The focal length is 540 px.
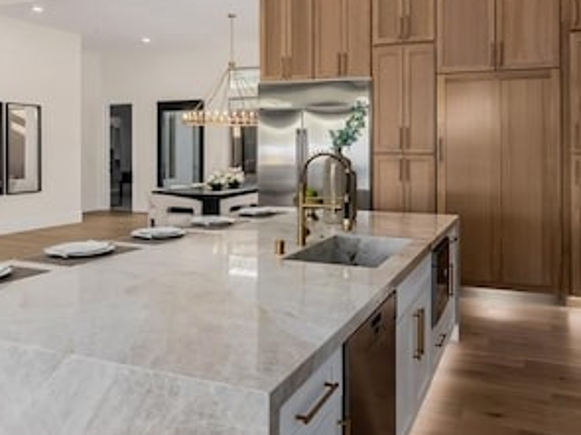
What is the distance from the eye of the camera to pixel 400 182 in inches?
192

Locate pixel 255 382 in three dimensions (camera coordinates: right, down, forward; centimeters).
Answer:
(-6, 29, 101)

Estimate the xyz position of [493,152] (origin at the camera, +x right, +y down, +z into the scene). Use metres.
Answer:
(1.72, -0.57, 4.51)

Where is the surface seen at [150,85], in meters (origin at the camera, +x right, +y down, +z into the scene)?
(-2.59, -2.50, 9.97)

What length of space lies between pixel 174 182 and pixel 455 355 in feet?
24.3

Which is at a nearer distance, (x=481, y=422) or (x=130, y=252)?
(x=130, y=252)

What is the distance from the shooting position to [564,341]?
147 inches

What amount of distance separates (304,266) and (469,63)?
3.29 meters

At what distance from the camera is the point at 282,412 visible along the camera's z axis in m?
1.07

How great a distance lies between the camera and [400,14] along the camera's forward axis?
4.69 meters

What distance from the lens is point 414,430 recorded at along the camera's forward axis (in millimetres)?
2665

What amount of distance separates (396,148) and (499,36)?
129 centimetres

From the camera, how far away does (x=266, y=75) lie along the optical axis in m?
5.29

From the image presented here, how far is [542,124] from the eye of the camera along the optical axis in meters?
4.31

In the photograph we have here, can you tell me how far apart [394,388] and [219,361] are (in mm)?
997

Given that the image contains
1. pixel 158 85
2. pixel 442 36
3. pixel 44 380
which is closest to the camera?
pixel 44 380

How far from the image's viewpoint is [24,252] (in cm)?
649

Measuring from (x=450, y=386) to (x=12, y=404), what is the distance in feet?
7.95

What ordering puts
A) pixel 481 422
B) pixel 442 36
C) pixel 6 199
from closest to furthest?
pixel 481 422 → pixel 442 36 → pixel 6 199

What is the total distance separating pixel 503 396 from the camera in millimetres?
2972

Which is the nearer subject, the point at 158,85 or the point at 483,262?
the point at 483,262

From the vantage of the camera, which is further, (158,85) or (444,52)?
(158,85)

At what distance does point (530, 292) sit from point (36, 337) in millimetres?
4142
